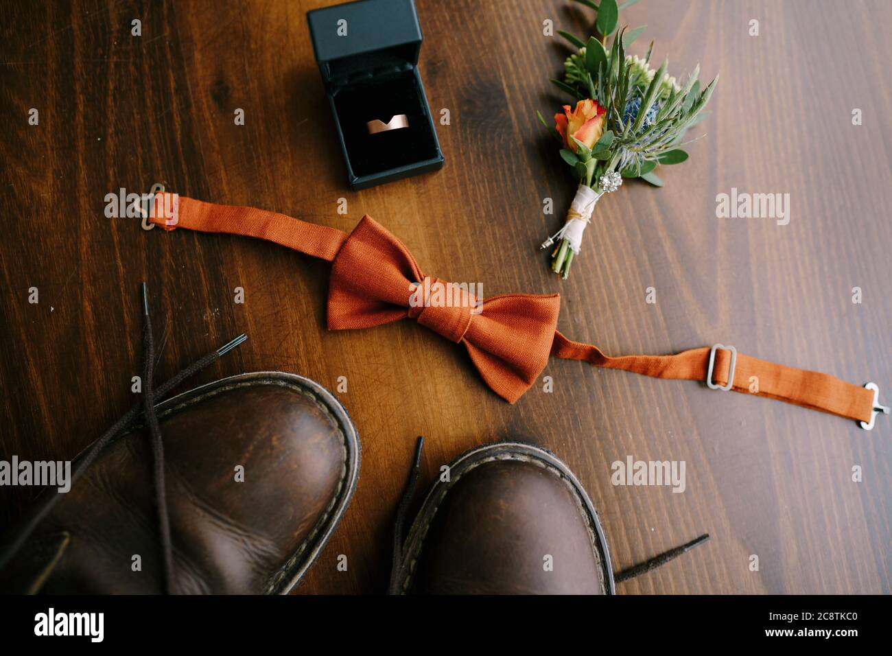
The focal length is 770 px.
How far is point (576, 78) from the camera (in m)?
0.406
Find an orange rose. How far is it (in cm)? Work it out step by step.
Position in the image: (580, 123)
Endpoints: (562, 136), (603, 108)
Span in pixels = sqrt((603 - 562)^2 + (136 - 108)^2) = 50 px
Actual span: about 2.4 cm
Depth = focal length * actual span / span in pixels = 770 * 2.4 / 50 = 37.0 cm
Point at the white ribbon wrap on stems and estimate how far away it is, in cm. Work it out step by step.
Position in the image: (578, 217)
Endpoints: (570, 249), (589, 186)
Span in pixels = sqrt((589 - 570)^2 + (249 - 186)^2) = 66 px
Actual span: about 3.4 cm
Depth = focal length * actual span / span in pixels = 770 * 3.4 / 66 = 39.7 cm
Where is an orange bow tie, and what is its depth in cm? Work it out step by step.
Position in the image: (491, 321)
Endpoints: (149, 219), (871, 423)
Span in pixels = sqrt((871 - 149)^2 + (423 - 219)^2) = 750 px
Actual span: about 38.1 cm
Depth = focal length * actual span / span in pixels = 770 * 38.1 / 750 = 39.1 cm
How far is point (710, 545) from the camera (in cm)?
40.2
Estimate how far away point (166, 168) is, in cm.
40.3
